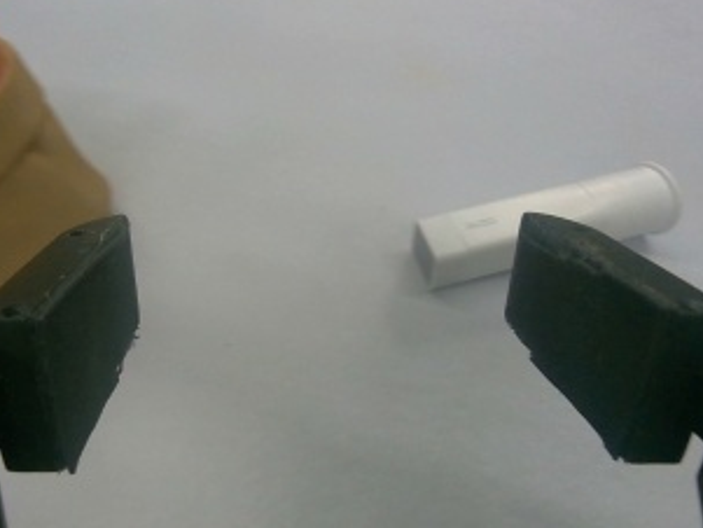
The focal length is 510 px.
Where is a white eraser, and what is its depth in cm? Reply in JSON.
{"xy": [627, 202], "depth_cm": 17.1}
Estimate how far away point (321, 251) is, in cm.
19.5
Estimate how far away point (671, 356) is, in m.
0.064
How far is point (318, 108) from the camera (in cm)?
24.8
